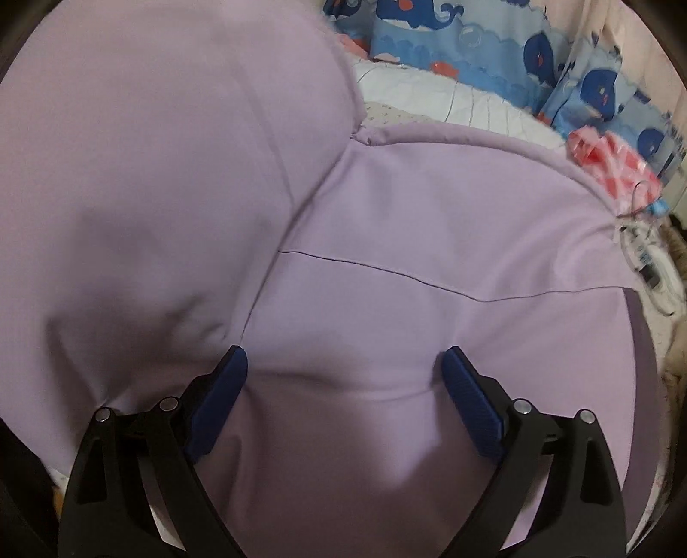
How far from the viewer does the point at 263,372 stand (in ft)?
0.370

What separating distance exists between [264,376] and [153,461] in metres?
0.074

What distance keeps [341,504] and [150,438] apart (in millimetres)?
72

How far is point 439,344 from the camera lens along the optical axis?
112 mm

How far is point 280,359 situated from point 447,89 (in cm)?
80.2

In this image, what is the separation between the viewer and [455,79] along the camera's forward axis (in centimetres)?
64.2

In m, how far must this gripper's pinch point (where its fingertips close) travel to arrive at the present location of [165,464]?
0.099

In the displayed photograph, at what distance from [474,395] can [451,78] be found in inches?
38.23

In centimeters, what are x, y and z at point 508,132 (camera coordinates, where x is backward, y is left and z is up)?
(-47.9, -41.0, 35.6)

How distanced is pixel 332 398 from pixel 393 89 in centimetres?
68.6

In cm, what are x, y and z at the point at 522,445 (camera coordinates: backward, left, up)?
(-4.5, -4.6, -4.2)

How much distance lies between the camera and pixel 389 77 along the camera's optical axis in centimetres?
56.8

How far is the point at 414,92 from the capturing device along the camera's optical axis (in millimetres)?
525

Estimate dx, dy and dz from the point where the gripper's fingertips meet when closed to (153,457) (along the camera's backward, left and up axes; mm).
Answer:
(90, 46, -6)

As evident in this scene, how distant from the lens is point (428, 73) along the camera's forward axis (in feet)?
2.144

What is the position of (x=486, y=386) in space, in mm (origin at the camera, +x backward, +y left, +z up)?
(-75, -50, -37)

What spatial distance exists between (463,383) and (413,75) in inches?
33.38

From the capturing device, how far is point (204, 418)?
6.6cm

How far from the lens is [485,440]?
2.44 inches

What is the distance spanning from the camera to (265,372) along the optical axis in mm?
113
